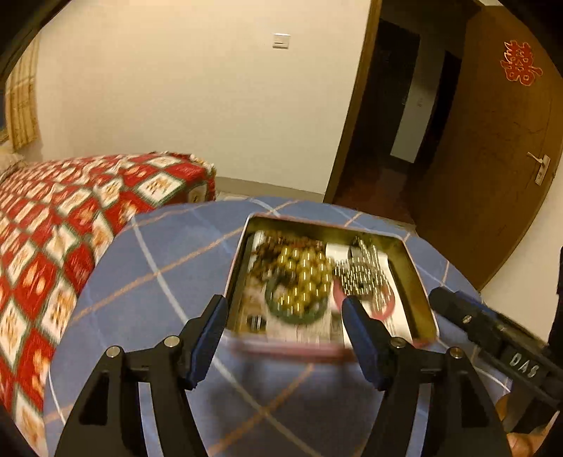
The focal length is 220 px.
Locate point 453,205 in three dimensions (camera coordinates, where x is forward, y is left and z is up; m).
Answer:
(1.072, -1.098, 0.239)

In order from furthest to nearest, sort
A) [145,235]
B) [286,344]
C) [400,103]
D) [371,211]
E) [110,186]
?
1. [400,103]
2. [371,211]
3. [110,186]
4. [145,235]
5. [286,344]

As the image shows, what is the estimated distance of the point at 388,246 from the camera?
0.883ft

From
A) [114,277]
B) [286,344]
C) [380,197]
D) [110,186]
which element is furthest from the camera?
[380,197]

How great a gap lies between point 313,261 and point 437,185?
1.58 metres

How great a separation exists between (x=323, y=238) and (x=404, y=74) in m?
3.02

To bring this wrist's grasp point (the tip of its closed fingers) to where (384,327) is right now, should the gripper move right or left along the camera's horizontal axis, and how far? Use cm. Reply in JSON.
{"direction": "right", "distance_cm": 4.5}

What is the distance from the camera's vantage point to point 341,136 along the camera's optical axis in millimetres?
1155

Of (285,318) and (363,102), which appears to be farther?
(363,102)

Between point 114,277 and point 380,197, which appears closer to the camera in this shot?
point 114,277

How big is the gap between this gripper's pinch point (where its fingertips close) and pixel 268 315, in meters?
0.08

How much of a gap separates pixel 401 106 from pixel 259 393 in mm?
3165

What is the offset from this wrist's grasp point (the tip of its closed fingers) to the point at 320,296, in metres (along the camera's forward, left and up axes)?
(0.070, -0.035, -0.017)

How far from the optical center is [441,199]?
1.21 meters

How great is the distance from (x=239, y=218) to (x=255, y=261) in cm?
9.3

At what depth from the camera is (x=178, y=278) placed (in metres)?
0.21

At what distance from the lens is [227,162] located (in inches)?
52.12

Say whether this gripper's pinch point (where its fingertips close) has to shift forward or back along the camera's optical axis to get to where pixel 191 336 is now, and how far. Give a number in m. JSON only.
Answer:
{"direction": "back", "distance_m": 0.052}

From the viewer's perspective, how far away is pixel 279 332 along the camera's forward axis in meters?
0.19

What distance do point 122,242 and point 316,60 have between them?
123.1 cm

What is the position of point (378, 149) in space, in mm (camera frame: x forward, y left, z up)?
(2600, -1304, 1290)

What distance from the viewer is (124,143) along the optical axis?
1.19m

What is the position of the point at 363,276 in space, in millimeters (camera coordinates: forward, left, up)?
(227, -88, -38)

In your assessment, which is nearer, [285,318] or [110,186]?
[285,318]

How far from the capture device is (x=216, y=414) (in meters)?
0.13

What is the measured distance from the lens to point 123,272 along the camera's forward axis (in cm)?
19.7

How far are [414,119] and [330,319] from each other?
3169 mm
